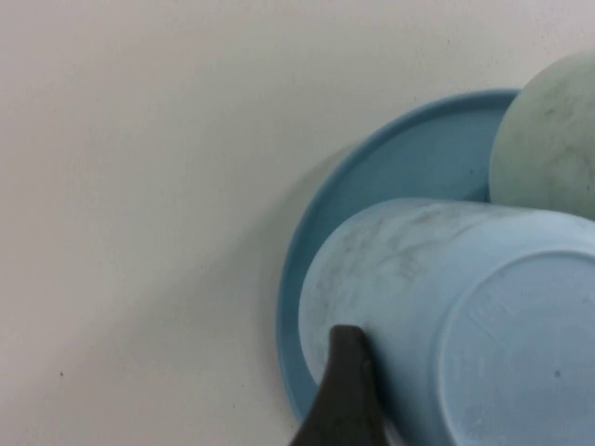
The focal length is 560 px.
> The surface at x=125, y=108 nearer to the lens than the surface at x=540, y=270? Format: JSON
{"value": false}
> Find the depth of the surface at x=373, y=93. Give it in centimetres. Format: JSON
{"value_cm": 23.8}
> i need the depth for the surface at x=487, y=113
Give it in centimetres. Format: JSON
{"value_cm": 23.5}
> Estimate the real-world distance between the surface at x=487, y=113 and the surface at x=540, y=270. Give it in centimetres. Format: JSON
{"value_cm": 15.7}
